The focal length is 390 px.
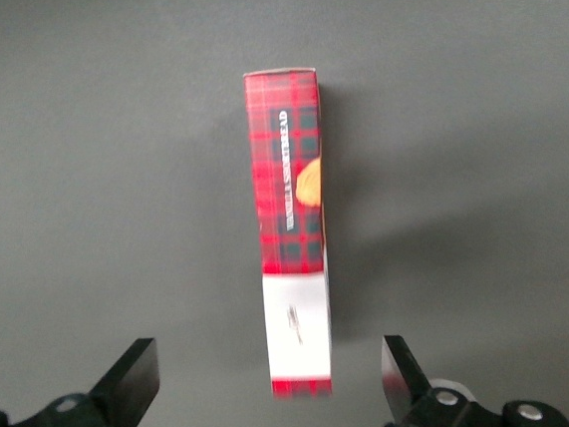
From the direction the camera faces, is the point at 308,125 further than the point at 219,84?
No

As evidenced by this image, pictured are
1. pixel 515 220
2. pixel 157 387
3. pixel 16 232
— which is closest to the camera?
pixel 157 387

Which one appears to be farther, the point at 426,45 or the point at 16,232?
the point at 16,232

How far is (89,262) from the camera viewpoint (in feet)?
1.198

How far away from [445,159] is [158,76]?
0.803ft

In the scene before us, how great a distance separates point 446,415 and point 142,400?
0.099 metres

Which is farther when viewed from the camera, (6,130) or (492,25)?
(6,130)

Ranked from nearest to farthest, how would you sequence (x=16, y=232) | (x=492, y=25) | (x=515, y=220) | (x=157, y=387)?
1. (x=157, y=387)
2. (x=492, y=25)
3. (x=515, y=220)
4. (x=16, y=232)

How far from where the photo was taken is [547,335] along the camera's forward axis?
34.0 cm

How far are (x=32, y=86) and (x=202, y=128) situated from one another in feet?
0.488

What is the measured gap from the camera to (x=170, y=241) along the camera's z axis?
0.353 metres

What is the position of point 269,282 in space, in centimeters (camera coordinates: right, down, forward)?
(-0.9, 4.3, 24.2)

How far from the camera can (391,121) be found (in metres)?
0.310

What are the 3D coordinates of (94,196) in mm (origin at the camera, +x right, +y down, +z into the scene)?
(-170, -16, 349)

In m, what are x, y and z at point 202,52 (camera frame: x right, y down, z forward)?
(-0.065, -0.129, 0.312)

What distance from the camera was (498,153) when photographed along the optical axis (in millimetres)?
307

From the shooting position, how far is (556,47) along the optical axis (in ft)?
0.937

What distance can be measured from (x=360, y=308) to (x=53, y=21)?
0.354 meters

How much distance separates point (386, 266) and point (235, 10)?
24.5 cm

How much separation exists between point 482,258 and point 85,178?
0.356 m

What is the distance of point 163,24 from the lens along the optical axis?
0.310 metres

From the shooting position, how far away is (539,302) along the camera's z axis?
0.333 m

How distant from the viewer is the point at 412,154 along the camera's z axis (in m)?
0.314
